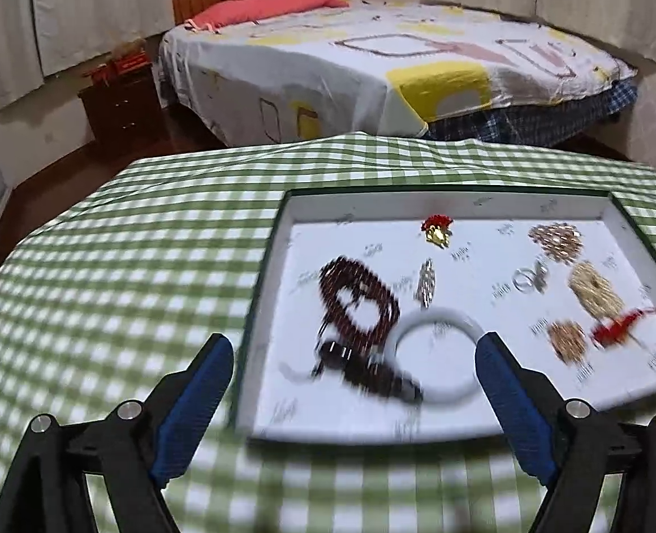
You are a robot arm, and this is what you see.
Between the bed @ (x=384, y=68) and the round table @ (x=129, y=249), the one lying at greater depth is the bed.
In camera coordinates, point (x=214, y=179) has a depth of 15.3 in.
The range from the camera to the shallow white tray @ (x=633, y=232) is 9.2 in.
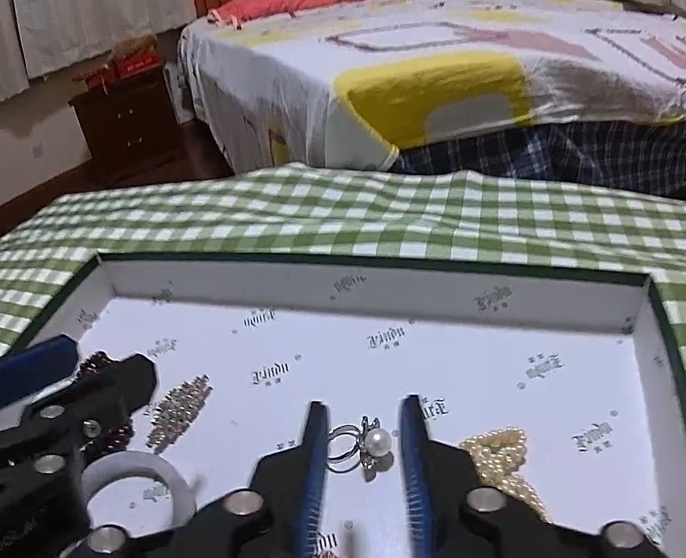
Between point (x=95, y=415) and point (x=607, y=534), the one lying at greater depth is point (x=95, y=415).
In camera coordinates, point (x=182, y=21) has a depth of 75.9 in.
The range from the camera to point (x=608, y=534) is 2.3 in.
